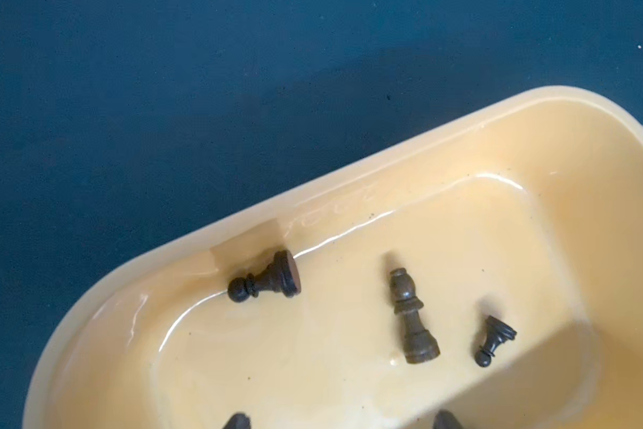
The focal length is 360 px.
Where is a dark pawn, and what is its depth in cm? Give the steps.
Position in the image: (279, 279)
Opposite edges: (235, 278), (298, 272)
Size in pixels = √((298 - 235)² + (278 - 272)²) = 63 px
Physical size ≈ 3.0 cm
Distance from the camera = focal length × physical size / size in pixels = 360 × 3.0 / 63 = 17.1 cm
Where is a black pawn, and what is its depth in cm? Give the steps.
Position in the image: (498, 332)
Opposite edges: (476, 363), (503, 323)
Size in pixels = √((503 - 476)² + (363 - 323)²) = 48 px
Physical size ≈ 2.4 cm
Distance from the camera = focal length × physical size / size in pixels = 360 × 2.4 / 48 = 18.0 cm
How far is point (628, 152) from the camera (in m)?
0.146
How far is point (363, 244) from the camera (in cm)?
18.2
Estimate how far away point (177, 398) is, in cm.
16.1
